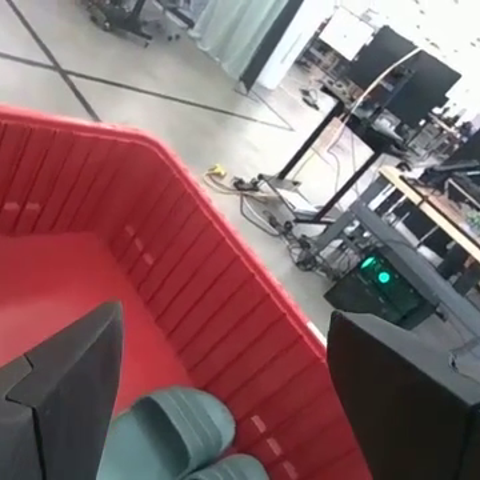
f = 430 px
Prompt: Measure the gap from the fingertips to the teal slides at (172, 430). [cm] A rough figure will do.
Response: ~42 cm

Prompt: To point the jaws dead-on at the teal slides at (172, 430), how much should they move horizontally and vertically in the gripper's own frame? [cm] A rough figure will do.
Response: 2 cm left, then 31 cm down

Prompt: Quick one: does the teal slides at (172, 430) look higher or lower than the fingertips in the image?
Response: lower

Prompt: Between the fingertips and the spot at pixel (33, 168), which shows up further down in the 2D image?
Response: the fingertips

